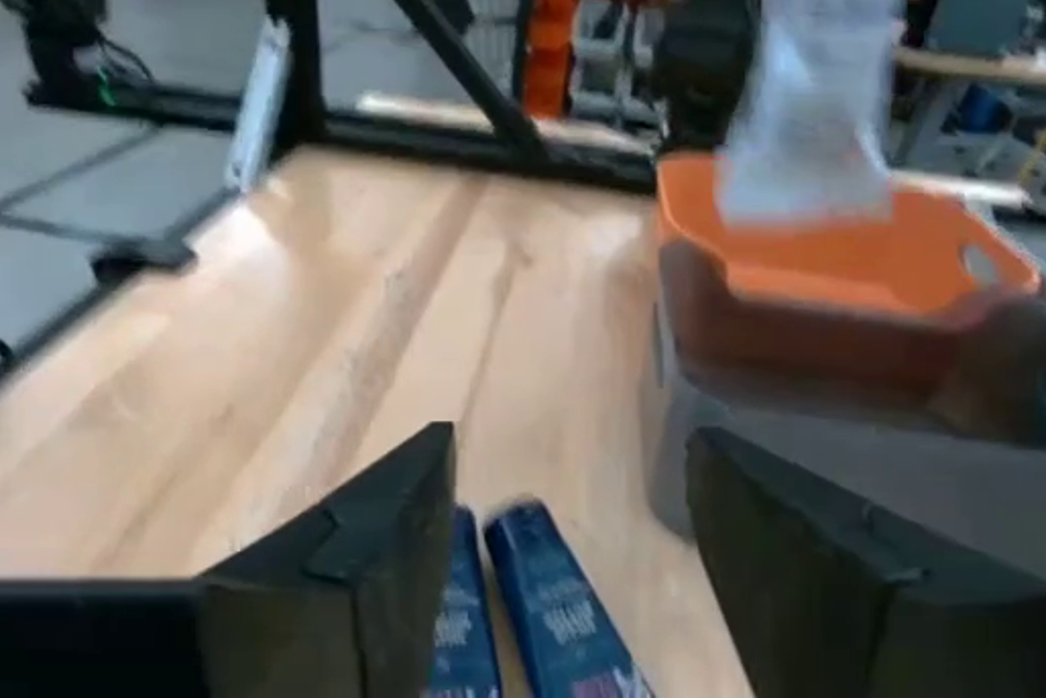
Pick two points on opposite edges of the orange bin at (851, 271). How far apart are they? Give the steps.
True size ≈ 18.7 cm
Edge pixels: (661, 256), (1025, 294)
Apparent size = √((1025 − 661)² + (294 − 256)²) = 366 px
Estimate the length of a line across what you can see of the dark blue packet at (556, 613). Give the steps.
True size ≈ 3.2 cm
Edge pixels: (517, 636), (595, 592)
Apparent size = √((595 − 517)² + (636 − 592)²) = 90 px
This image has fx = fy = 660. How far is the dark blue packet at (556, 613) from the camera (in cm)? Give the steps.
Depth = focal length × true size ÷ apparent size = 660 × 3.2 ÷ 90 = 23.5 cm
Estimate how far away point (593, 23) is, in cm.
224.4
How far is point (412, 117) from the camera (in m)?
0.669
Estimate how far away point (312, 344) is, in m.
0.375
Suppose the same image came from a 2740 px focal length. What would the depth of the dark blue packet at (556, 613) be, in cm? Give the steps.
Depth = focal length × true size ÷ apparent size = 2740 × 3.2 ÷ 90 = 97.4 cm
